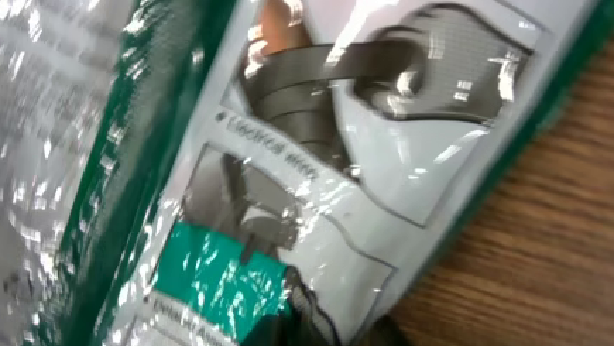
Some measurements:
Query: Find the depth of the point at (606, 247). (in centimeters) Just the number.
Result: 8.7
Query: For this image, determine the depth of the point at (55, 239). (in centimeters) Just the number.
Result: 11.4
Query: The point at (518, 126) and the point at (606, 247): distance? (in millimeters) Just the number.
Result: 30
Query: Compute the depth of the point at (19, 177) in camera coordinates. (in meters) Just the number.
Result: 0.118
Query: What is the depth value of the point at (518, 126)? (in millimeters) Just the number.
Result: 85
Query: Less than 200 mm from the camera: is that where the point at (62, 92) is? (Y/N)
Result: Y.
